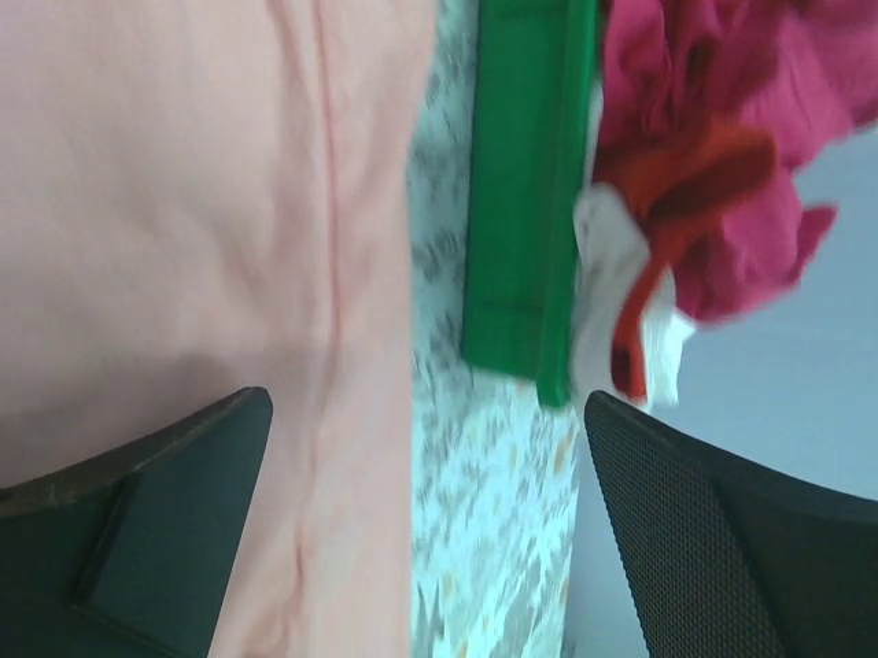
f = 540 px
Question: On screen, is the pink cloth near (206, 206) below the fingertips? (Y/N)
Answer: N.

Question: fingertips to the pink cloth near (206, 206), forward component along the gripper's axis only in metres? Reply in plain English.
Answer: The approach-axis offset between the TCP and the pink cloth near (206, 206) is 0.039 meters.

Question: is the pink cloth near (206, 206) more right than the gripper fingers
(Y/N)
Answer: N

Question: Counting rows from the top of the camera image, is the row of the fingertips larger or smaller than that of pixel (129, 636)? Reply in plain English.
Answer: The row number is smaller for the fingertips.

